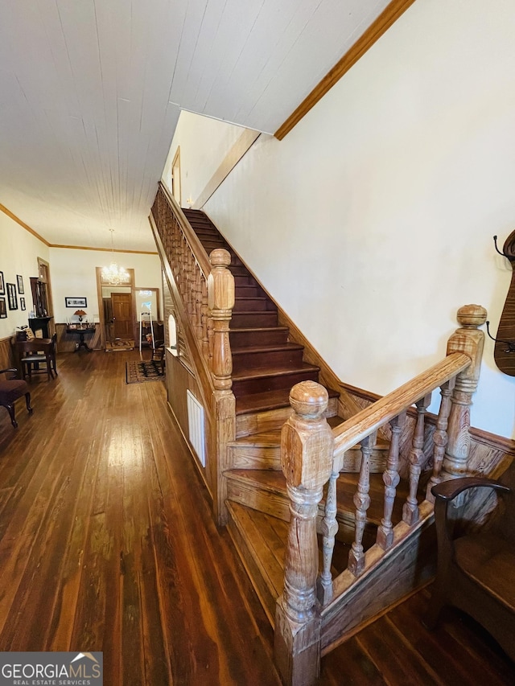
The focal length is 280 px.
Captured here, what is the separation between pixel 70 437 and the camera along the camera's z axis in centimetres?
298

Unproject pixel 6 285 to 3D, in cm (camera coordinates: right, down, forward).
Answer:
(-432, -100, 485)

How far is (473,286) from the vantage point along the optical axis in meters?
1.29

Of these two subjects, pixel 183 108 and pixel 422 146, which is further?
pixel 183 108

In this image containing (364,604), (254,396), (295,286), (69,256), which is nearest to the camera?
(364,604)

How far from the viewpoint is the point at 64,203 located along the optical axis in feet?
15.5

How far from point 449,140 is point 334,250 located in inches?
33.8

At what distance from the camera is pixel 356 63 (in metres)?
1.78

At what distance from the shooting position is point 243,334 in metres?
2.57

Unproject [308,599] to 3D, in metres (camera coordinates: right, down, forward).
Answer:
(0.18, 0.92, 1.00)

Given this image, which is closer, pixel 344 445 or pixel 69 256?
pixel 344 445

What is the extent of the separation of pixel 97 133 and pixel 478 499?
4.00m

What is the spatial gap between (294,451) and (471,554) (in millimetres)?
880

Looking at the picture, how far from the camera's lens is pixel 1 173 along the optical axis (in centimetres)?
356

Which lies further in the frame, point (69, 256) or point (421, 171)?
point (69, 256)

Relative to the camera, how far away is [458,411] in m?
1.29

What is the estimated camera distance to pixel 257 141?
10.2 feet

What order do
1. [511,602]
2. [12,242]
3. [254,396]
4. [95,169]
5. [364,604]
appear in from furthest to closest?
[12,242]
[95,169]
[254,396]
[364,604]
[511,602]

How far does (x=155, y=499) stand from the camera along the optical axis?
6.73 ft

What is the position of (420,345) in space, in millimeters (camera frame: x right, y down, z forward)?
(890, 13, 1539)

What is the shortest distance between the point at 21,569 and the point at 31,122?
11.2 feet

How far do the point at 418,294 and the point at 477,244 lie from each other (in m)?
0.34

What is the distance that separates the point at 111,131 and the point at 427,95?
268 centimetres
